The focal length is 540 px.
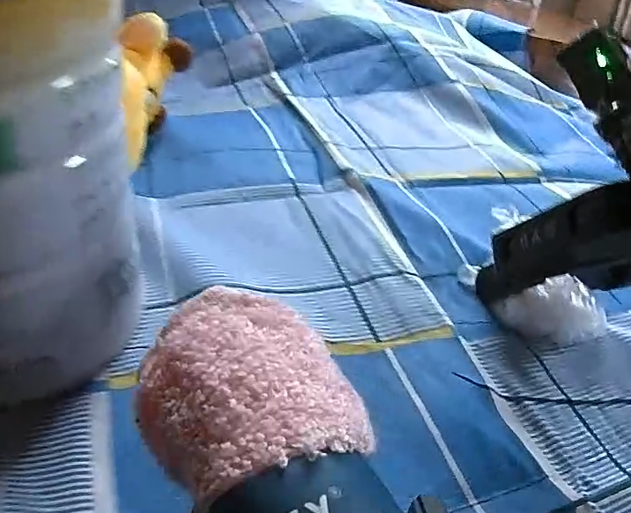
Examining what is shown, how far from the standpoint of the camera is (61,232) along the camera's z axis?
179mm

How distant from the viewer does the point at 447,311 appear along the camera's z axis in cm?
27.6

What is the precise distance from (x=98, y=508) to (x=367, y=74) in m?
0.474

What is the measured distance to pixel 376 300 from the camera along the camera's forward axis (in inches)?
10.83

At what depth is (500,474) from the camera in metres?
0.193

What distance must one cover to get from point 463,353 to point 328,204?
0.139 m

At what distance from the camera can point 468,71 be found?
54.6 cm

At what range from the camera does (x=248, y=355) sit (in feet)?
0.379

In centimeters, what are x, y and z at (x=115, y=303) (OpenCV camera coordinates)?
(-8.5, 1.8, 22.0)

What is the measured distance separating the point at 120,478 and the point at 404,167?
305 millimetres

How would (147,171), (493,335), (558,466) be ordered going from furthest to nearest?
(147,171)
(493,335)
(558,466)

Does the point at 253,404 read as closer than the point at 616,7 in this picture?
Yes

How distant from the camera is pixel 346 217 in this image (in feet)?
1.104

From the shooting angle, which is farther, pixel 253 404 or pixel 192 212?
pixel 192 212

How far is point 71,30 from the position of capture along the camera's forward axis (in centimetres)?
15.1

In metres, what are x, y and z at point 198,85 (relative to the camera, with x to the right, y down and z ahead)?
(-0.119, -0.181, 0.539)

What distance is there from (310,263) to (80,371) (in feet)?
0.450

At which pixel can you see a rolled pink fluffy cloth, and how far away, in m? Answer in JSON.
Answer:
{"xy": [286, 498], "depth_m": 0.088}
